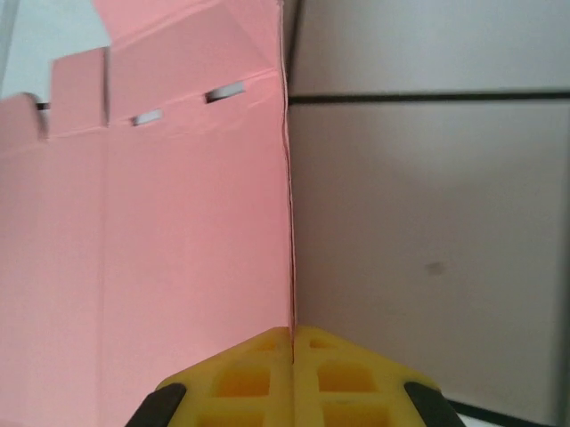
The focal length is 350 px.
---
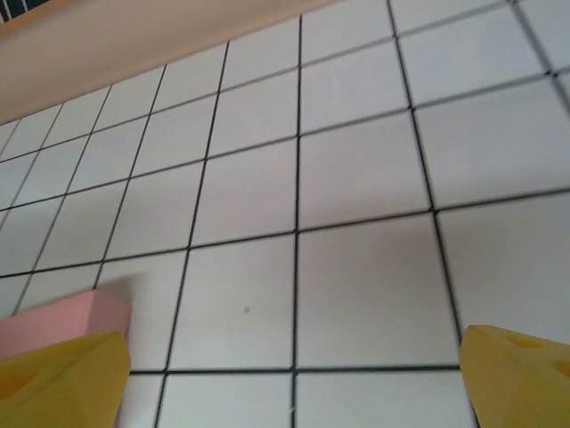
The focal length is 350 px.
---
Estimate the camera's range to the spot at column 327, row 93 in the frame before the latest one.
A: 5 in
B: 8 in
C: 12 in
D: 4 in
A
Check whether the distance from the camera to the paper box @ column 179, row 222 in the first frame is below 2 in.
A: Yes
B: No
B
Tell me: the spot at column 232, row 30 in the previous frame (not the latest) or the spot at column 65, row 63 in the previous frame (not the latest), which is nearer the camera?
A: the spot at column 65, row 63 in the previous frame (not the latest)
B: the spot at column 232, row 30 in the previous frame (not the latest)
B
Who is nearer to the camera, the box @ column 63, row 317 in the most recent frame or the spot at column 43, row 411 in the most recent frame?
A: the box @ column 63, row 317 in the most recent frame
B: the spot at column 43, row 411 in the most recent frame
B
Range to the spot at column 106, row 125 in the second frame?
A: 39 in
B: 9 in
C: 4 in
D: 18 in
D
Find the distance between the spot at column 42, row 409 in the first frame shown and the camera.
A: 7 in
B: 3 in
A
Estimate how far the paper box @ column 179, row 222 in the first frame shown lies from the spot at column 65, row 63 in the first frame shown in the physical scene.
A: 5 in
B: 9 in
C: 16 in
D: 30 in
A
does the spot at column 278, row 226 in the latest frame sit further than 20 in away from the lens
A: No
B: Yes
A
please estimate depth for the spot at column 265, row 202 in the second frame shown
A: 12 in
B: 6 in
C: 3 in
A
